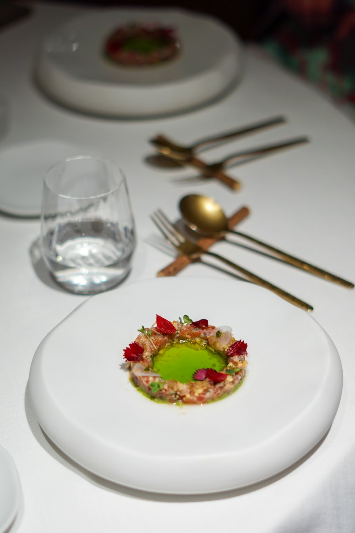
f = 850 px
Question: For real, which is bigger: the crimson flower garnish at (209, 375) or the blurred white oval plate at (186, 432)? Use a full sentence.
Answer: For the crimson flower garnish at (209, 375) versus the blurred white oval plate at (186, 432), the larger object is the blurred white oval plate.

Question: In terms of distance to the camera, which is greater: the crimson flower garnish at (209, 375) or the gold spoon at (212, 140)? Use a full sentence.
Answer: Measured from the camera, the farther of the crimson flower garnish at (209, 375) and the gold spoon at (212, 140) is the gold spoon.

Question: Which is farther out, the gold fork at (199, 251) or the blurred white oval plate at (186, 432)? Use a full sentence.
Answer: Looking at the gold fork at (199, 251) and the blurred white oval plate at (186, 432), the one further back is the gold fork.

